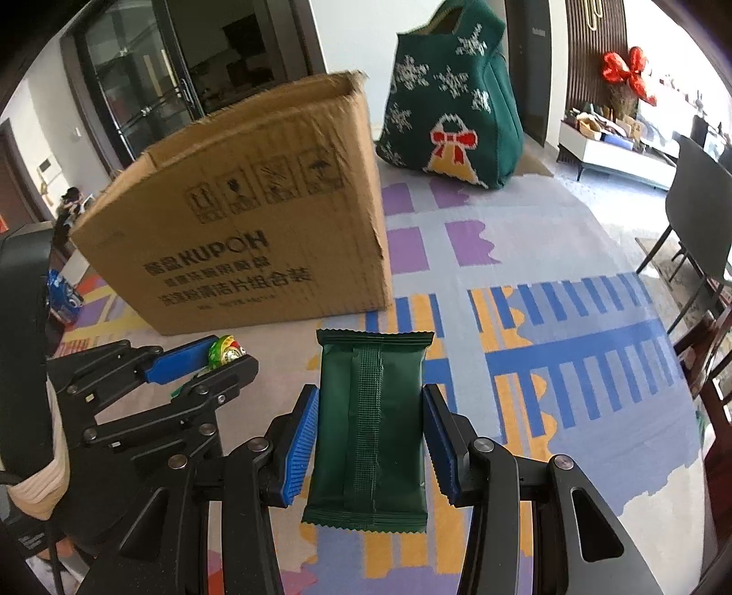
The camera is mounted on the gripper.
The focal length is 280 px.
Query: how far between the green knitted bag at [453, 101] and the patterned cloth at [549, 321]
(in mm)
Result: 229
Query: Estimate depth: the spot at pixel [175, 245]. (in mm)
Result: 139
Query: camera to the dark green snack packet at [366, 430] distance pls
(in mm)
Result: 107
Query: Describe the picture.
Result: Black robot grippers work over a table with a colourful printed cover, where a dark green packet, a cardboard box and a green snowflake-patterned bag can be seen in a room with a chair and a glass door behind.
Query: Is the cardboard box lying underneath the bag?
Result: No, the box stands beside the bag on the table.
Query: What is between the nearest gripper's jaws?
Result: A dark green wrapped packet is between the jaws.
